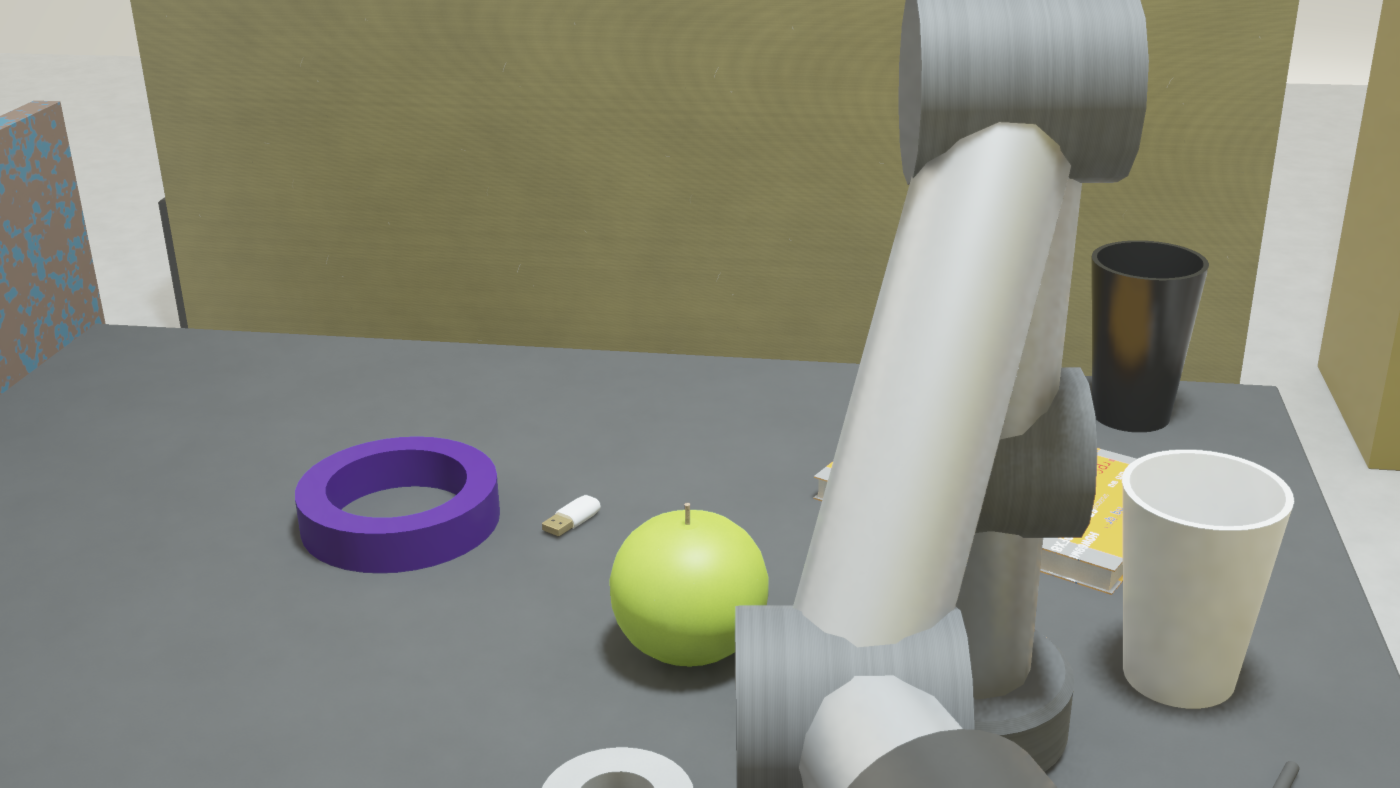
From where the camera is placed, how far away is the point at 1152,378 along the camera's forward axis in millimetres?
886

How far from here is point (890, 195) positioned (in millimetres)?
1112

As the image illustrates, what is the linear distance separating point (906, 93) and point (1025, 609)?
216mm

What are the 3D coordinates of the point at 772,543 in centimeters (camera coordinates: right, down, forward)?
(3.9, 8.0, 79.7)

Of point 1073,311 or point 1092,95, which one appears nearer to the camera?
point 1092,95

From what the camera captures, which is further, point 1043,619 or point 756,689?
point 1043,619

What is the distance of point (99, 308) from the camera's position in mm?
1089

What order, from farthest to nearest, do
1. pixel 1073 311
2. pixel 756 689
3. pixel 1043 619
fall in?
pixel 1073 311 > pixel 1043 619 > pixel 756 689

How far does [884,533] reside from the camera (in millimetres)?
482

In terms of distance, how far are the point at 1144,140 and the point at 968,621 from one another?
57.6 centimetres

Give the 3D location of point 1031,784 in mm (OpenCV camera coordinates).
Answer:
(89, 105, 402)

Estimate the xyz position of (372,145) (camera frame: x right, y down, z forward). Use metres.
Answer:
(-0.254, -0.193, 1.162)

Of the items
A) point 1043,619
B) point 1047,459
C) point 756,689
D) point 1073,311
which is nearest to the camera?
point 756,689

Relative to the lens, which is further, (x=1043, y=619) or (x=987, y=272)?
(x=1043, y=619)

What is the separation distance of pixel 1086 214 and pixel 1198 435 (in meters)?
0.249

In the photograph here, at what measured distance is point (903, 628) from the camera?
1.570 ft

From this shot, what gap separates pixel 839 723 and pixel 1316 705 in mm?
315

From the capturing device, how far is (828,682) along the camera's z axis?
1.541 feet

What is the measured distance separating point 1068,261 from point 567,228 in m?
0.671

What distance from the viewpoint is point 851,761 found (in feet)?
1.448

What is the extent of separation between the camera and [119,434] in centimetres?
92.4

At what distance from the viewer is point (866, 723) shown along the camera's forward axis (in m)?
0.450

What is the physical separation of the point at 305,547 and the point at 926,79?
458mm
